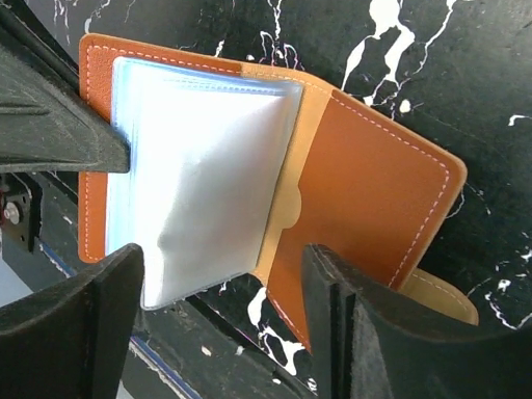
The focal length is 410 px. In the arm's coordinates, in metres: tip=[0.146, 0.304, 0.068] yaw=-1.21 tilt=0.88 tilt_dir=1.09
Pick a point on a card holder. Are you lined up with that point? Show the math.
Card holder: at (366, 189)
Where the gripper would land if lowered vertically: (277, 225)
Gap right in the image ≈ 0.042 m
Gap up in the image ≈ 0.024 m
Image right, in the arm's axes = (cos(yaw), sin(yaw)) = (cos(-1.21), sin(-1.21)) = (0.353, -0.936)
Image up, in the arm's axes = (-sin(yaw), cos(yaw)) = (0.936, 0.353)
Move = gap right × image right + gap up × image up = 0.042 × (0.353, -0.936) + 0.024 × (0.936, 0.353) = (0.037, -0.031) m
New position = tip + move = (0.146, 0.304) + (0.037, -0.031) = (0.183, 0.273) m
Distance to move = √(0.037² + (-0.031)²) = 0.048 m
Lined up (within 0.02 m)? 0.048 ≥ 0.02, so no
